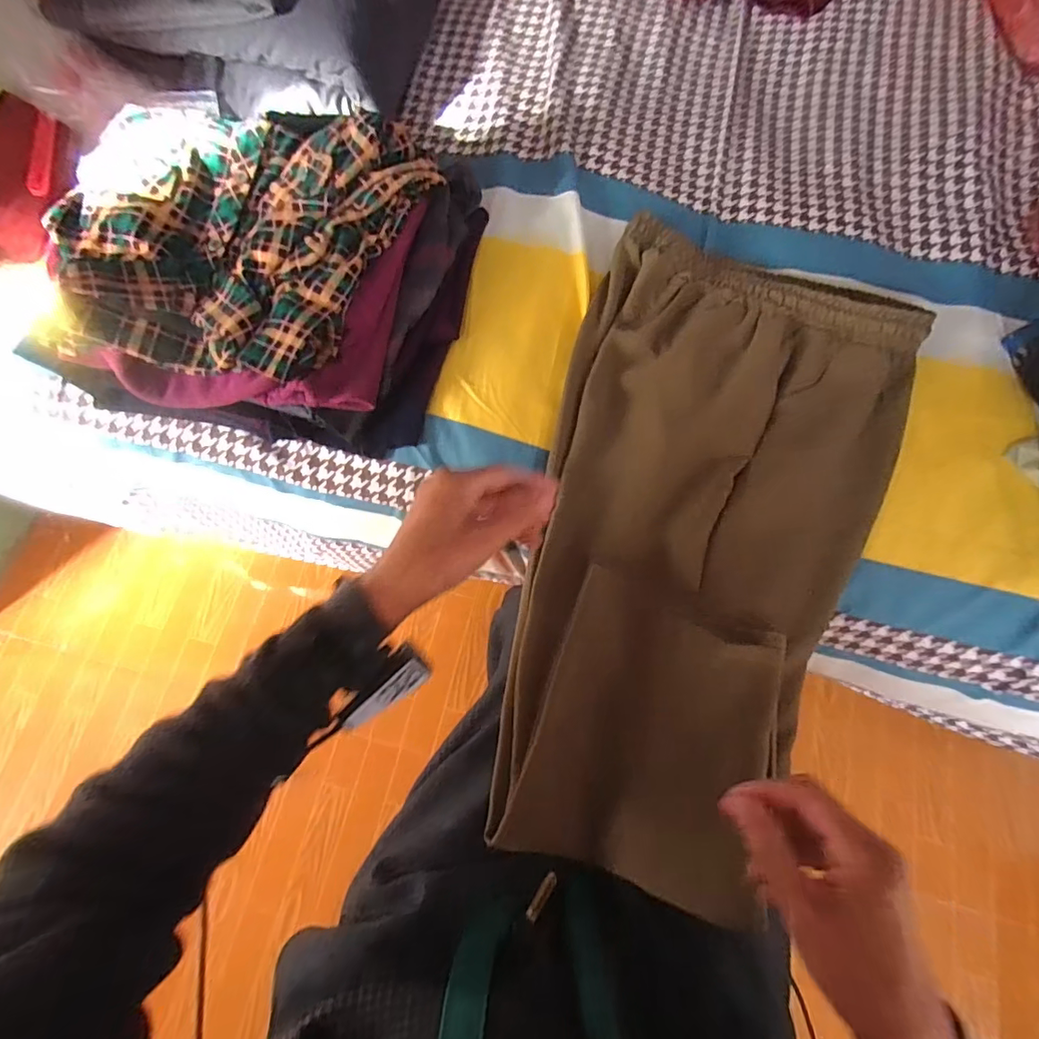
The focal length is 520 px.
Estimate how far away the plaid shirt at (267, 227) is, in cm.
51.5
